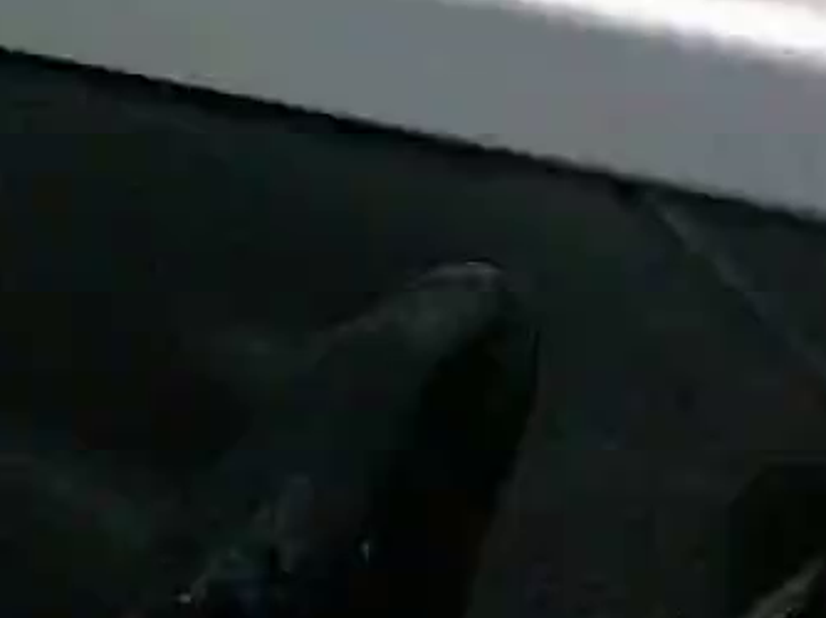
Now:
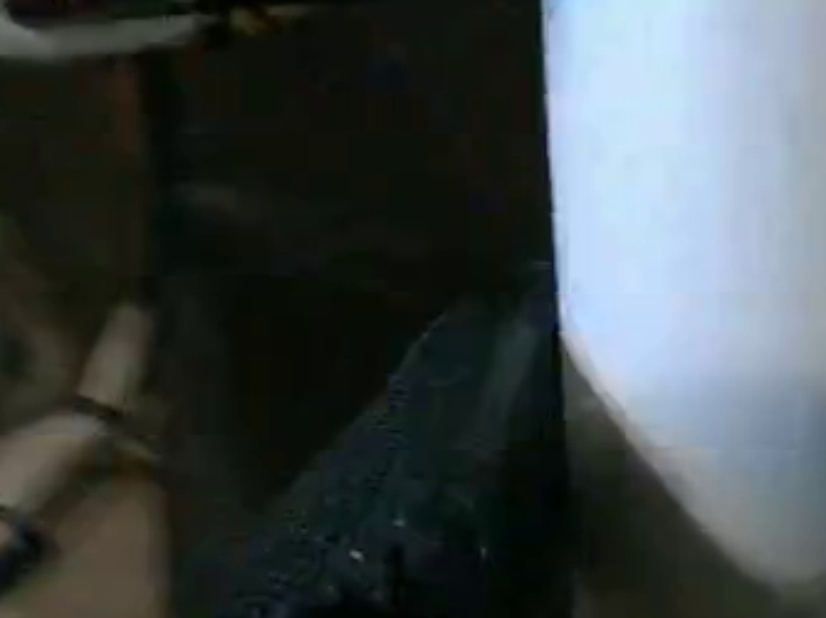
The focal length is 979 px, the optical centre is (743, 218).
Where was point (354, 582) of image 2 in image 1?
on the gripper
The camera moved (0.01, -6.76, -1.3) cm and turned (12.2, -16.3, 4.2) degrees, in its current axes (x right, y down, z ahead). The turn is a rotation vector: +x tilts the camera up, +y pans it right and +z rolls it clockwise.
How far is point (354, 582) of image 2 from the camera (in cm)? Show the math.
Same point in image 1: it moves with the camera, so can't triangulate
Depth by eye ≈ 6.0 cm
